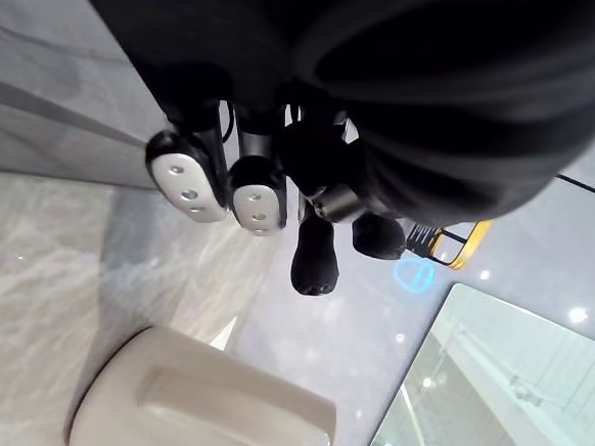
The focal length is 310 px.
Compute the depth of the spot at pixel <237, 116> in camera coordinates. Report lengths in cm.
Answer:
Estimated at 9.0 centimetres.
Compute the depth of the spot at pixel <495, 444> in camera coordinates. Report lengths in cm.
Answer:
Estimated at 49.0 centimetres.
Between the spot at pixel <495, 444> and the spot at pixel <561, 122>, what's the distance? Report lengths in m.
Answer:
It's about 0.660 metres.
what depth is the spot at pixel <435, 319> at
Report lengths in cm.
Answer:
The depth is 48.4 centimetres.
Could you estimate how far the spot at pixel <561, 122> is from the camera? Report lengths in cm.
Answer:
Approximately 4.4 centimetres.
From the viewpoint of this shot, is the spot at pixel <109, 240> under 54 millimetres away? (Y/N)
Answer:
N
